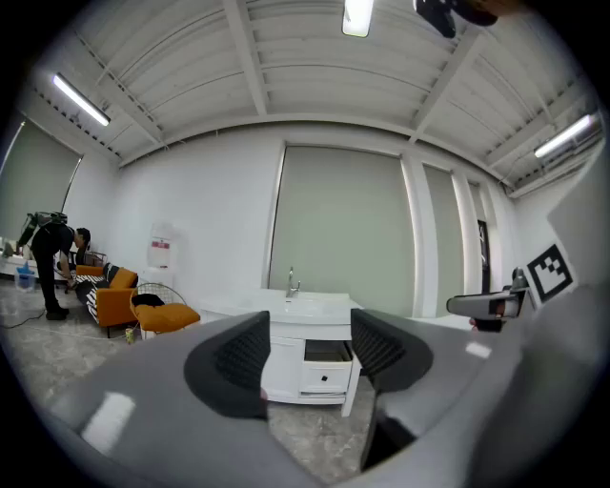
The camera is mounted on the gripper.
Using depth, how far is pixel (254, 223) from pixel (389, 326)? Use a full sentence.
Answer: A string stretched from pixel (254, 223) to pixel (389, 326) would measure 1.3 meters.
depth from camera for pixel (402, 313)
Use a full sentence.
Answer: The camera is separated from pixel (402, 313) by 1.3 meters.
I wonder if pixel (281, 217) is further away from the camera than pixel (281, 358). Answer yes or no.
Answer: yes
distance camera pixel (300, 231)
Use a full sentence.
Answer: Pixel (300, 231) sits 1.4 meters from the camera.
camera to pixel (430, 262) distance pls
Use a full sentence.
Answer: Pixel (430, 262) is at a depth of 1.2 meters.
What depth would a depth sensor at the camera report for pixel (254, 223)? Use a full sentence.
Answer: In camera coordinates, pixel (254, 223) has a depth of 1.3 meters.
